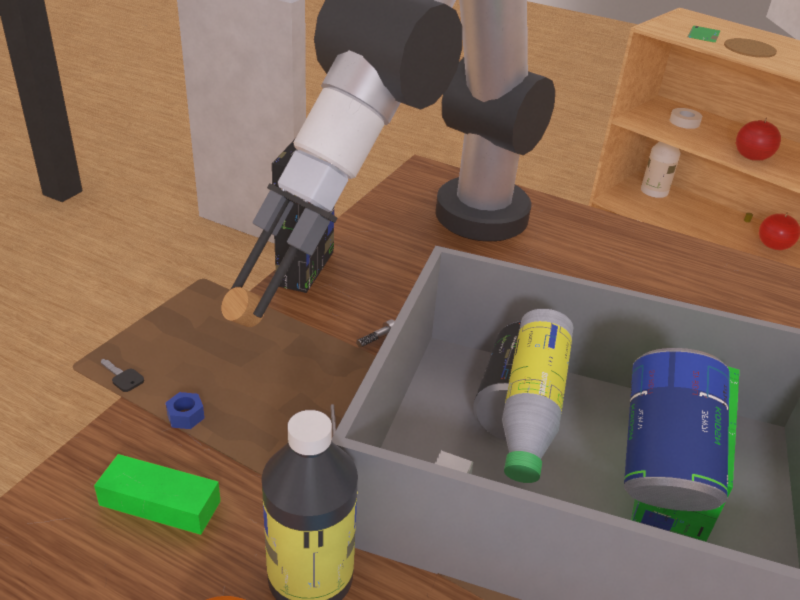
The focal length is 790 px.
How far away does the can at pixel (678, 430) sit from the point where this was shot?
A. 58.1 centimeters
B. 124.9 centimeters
A. 58.1 centimeters
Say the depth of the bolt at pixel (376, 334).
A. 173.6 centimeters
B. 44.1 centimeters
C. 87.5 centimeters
C. 87.5 centimeters
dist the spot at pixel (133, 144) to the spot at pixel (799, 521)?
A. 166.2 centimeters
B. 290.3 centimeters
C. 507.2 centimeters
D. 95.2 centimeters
B. 290.3 centimeters
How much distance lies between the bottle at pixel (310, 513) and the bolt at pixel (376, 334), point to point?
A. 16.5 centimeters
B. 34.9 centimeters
B. 34.9 centimeters
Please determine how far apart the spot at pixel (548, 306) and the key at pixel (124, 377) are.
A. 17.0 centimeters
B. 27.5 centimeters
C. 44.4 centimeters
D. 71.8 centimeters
C. 44.4 centimeters
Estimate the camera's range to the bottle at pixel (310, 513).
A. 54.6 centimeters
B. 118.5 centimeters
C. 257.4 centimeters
A. 54.6 centimeters
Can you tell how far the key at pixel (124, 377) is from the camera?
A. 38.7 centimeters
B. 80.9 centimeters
B. 80.9 centimeters
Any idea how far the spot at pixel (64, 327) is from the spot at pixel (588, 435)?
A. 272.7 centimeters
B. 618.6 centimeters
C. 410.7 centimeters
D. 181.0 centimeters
D. 181.0 centimeters
